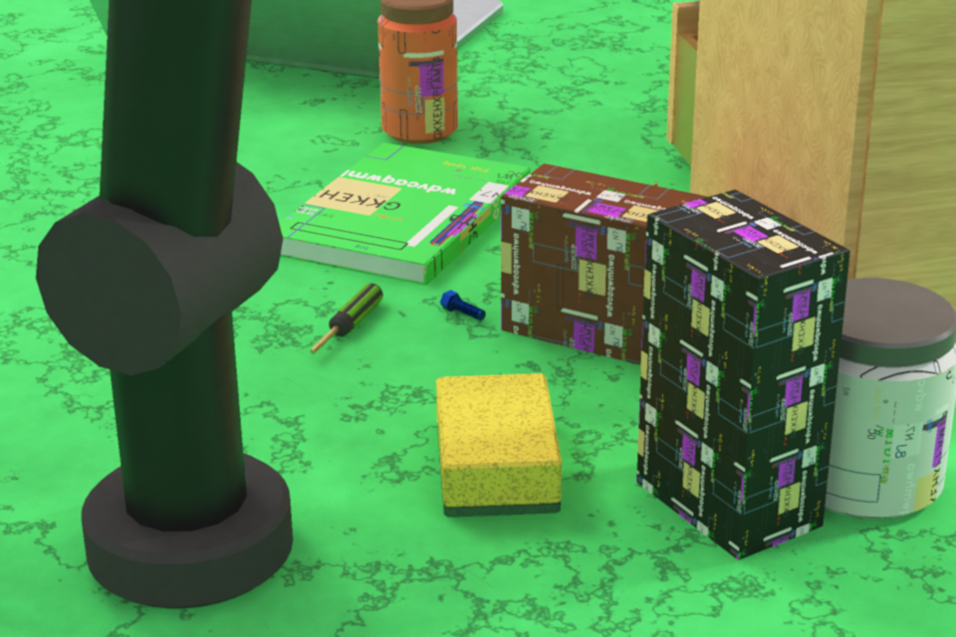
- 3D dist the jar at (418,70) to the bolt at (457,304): 0.31 m
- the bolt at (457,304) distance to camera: 1.23 m
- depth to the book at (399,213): 1.34 m
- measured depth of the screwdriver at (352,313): 1.21 m
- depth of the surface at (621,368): 1.17 m
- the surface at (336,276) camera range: 1.29 m
